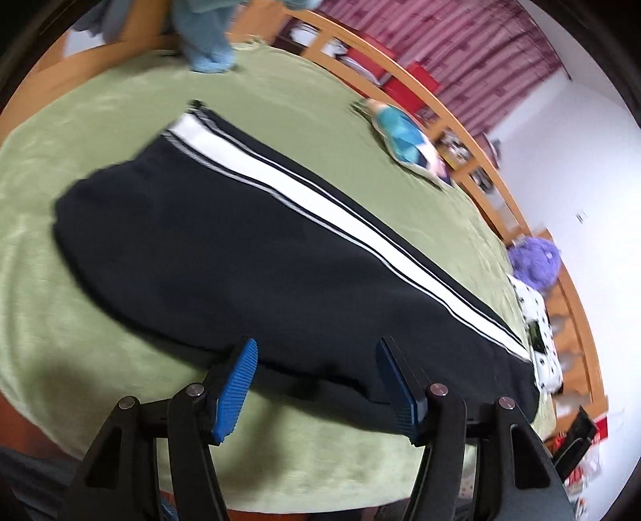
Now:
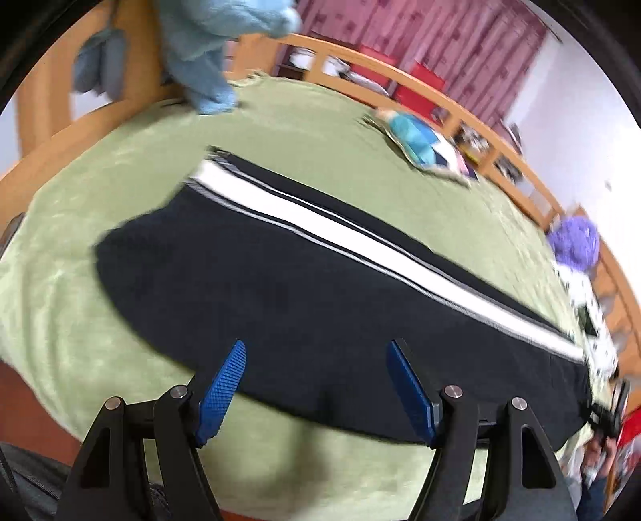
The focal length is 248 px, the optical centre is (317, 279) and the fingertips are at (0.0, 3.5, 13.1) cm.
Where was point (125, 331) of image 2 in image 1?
[93, 304]
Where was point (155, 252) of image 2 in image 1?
[126, 211]
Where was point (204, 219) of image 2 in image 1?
[178, 175]
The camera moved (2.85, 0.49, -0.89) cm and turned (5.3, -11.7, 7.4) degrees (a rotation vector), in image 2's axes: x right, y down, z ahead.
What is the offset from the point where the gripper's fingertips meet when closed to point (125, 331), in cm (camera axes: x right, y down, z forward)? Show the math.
Match in image 1: (93, 304)
Lens distortion: too large to triangulate
Estimated depth ≈ 14.3 cm
Right of the camera ≈ -14.6 cm
Down from the camera ≈ 4.0 cm
Offset = (right, down, depth) - fingertips = (-14.6, 4.0, 14.3) - (0.0, 3.5, 13.1) = (-14.6, 0.5, 1.2) cm
Between the fingers? no
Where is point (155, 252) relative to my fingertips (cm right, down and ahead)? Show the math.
Match in image 1: (126, 211)
Lens distortion: too large to triangulate
Estimated depth ≈ 17.9 cm
Right of the camera ≈ -14.0 cm
Down from the camera ≈ -2.3 cm
Offset = (right, down, depth) - fingertips = (-14.0, -2.3, 17.9) - (0.0, 3.5, 13.1) = (-14.0, -5.8, 4.8) cm
Between the fingers? no
